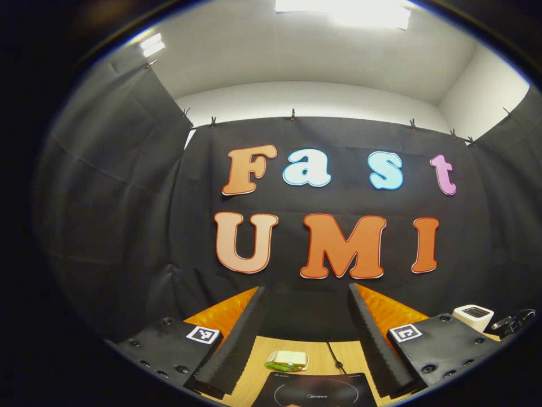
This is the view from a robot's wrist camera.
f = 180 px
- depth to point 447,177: 563 mm.
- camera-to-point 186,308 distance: 682 mm.
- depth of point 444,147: 617 mm.
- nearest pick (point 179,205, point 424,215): Point 424,215.
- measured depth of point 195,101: 2271 mm.
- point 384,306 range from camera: 84 mm.
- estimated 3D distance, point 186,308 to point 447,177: 1509 mm.
